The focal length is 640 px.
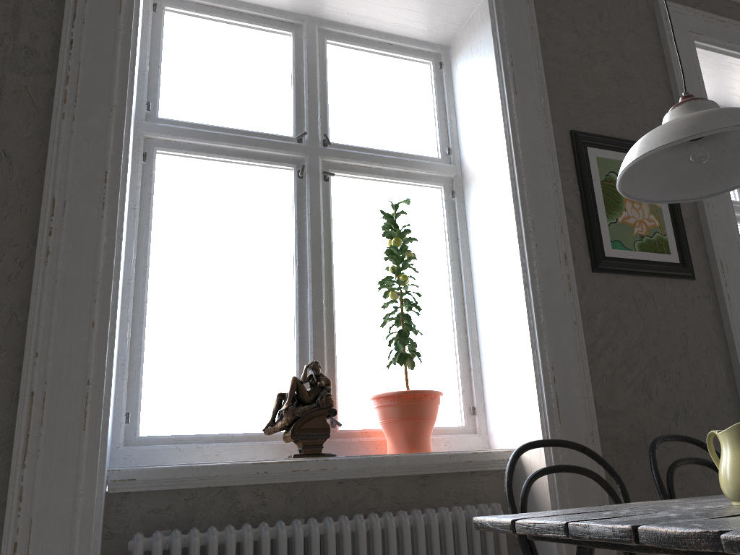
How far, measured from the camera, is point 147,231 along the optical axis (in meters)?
2.27

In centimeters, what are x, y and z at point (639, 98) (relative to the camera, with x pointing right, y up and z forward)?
(109, 81, 288)

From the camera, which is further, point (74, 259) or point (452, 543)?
point (452, 543)

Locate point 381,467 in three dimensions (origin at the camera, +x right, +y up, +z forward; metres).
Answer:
(-0.05, -0.62, 2.09)

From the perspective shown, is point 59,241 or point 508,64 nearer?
point 59,241

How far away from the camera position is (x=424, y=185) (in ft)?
9.19

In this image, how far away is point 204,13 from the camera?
2.63m

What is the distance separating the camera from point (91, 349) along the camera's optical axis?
1.69 m

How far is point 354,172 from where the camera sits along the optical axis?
2.67 m

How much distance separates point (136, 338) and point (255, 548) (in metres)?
0.79

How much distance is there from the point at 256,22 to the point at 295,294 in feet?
3.93

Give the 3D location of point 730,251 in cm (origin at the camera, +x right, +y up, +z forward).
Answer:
(144, 11, 276)

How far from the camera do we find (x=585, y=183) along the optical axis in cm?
257

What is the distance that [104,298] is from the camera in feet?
5.75

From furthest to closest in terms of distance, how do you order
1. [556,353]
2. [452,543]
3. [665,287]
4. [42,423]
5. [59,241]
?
[665,287] > [556,353] > [452,543] > [59,241] > [42,423]

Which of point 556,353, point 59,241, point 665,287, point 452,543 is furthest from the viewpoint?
point 665,287

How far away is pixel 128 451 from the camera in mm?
2012

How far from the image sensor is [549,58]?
2742 millimetres

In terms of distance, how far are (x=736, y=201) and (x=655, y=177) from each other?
2.28 metres

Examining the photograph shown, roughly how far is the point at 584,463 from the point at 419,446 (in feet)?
1.83

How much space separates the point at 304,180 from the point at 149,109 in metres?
0.63

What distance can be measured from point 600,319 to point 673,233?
59 centimetres

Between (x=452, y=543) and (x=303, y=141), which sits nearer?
(x=452, y=543)
